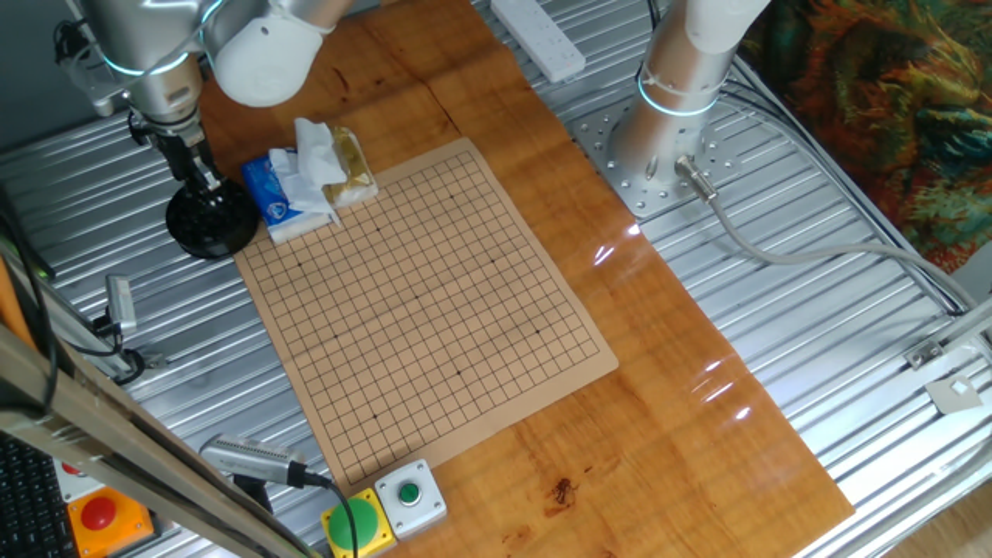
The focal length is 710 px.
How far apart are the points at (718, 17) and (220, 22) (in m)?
0.596
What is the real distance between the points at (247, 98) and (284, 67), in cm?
5.6
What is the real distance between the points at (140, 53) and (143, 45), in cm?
1.3
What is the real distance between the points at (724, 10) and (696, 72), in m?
0.115
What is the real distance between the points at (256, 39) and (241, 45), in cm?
1.8
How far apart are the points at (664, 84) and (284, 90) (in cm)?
54.7
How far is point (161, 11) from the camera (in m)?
0.763
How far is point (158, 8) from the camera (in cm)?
75.9
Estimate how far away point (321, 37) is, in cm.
76.1
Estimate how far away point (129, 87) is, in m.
0.853
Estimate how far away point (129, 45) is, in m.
0.790
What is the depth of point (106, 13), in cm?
75.3
